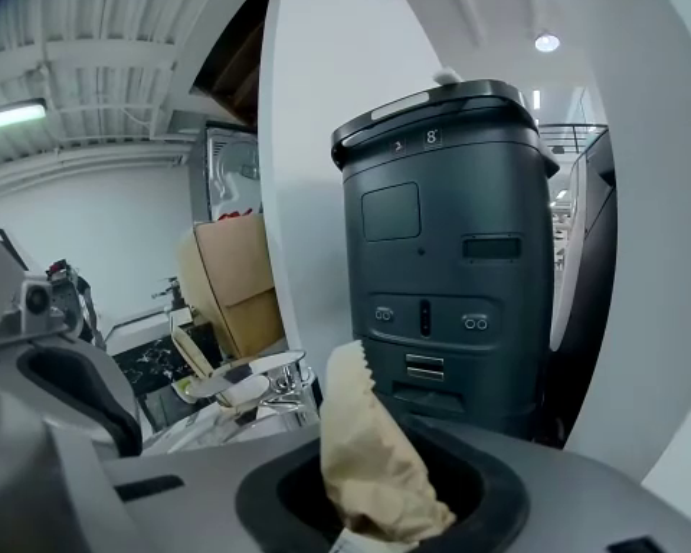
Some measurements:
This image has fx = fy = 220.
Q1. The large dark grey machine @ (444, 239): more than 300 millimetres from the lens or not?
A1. Yep.

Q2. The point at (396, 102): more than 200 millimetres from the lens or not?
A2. Yep.

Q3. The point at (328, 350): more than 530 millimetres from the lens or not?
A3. Yep.

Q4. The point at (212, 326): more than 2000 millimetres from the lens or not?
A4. Nope.

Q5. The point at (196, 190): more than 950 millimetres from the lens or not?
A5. Yep.

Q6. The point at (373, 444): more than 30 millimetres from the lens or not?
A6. Yep.

